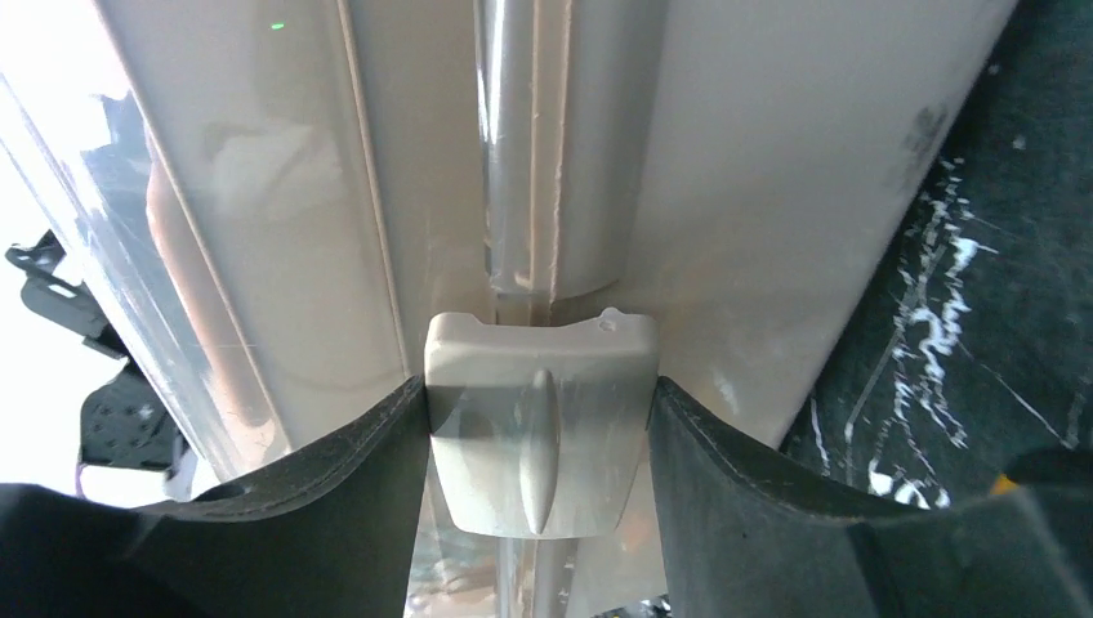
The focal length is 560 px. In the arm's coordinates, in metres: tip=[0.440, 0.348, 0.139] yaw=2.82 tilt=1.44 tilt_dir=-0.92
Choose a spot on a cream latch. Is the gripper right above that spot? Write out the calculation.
Cream latch: pixel (541, 439)
Where the gripper would land: (905, 353)
Gap right in the picture ≈ 0.016 m (measured parallel to the ground, though from here the point appears left of the landing spot)
Gap up in the picture ≈ -0.009 m
Picture right, in the arm's axes = (cos(yaw), sin(yaw)) = (cos(2.82), sin(2.82)) = (-0.949, 0.316)
Picture up, in the arm's axes = (-sin(yaw), cos(yaw)) = (-0.316, -0.949)
Move = gap right × picture right + gap up × picture up = 0.016 × (-0.949, 0.316) + (-0.009) × (-0.316, -0.949) = (-0.012, 0.014) m
Target = tip + move = (0.440, 0.348) + (-0.012, 0.014) = (0.428, 0.362) m
Distance to move = √((-0.012)² + 0.014²) = 0.018 m
Lined up (within 0.02 m)? 0.018 < 0.02, so yes
